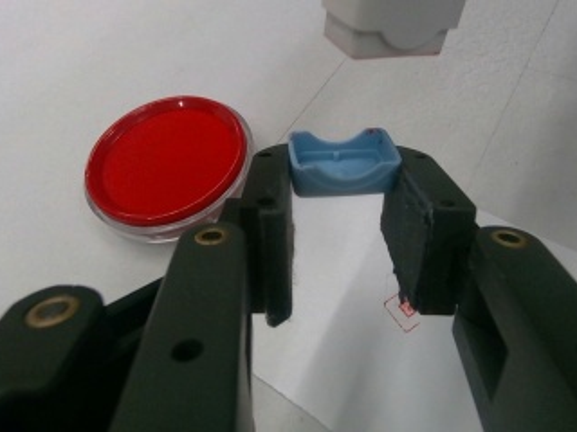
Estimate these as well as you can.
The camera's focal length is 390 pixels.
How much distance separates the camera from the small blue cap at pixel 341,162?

Its depth is about 9.3 cm.

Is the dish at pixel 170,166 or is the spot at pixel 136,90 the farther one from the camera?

Probably the spot at pixel 136,90.

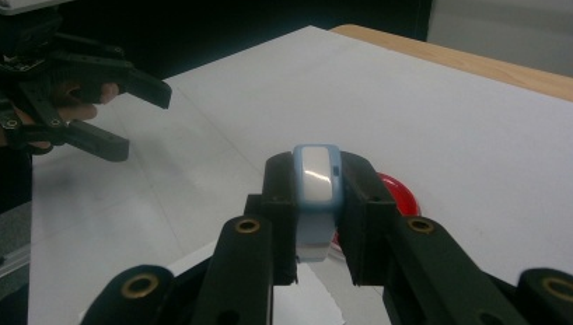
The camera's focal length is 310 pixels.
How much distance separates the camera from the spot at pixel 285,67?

Its depth is about 46.5 cm.

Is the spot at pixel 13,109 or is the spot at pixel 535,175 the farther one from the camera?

Probably the spot at pixel 535,175.

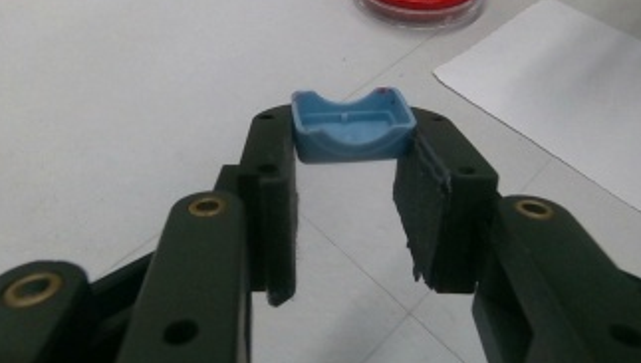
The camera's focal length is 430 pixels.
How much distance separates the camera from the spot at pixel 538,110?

Its depth is about 20.9 cm.

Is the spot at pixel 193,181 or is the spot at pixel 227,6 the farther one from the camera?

Probably the spot at pixel 227,6.

